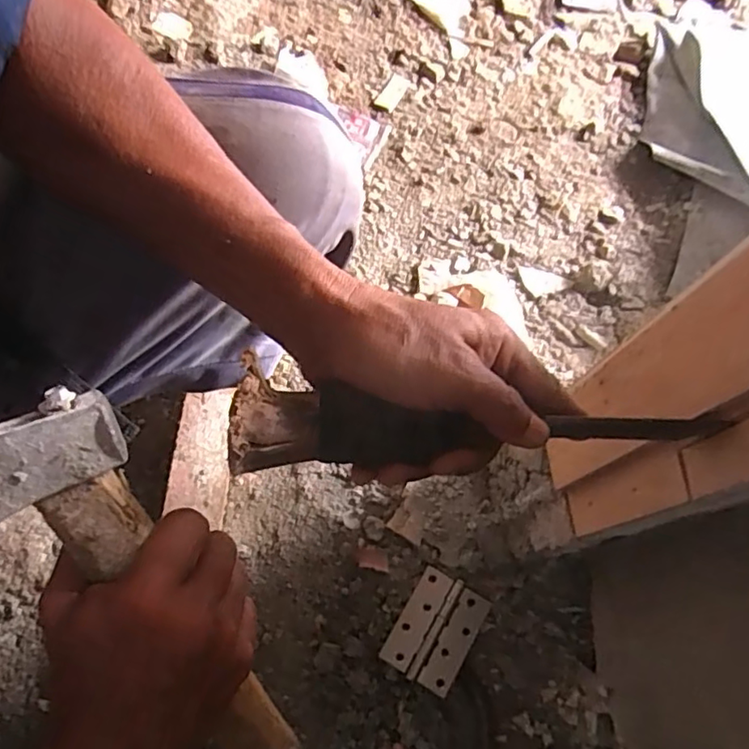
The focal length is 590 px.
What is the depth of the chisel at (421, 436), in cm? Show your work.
Edge pixels: (228, 455), (731, 421)
True size ≈ 24.7 cm
Size in the image = √((731 - 228)² + (455 - 421)²) = 504 px
Distance from the camera = focal length · true size / size in the image = 590 · 24.7 / 504 = 28.9 cm
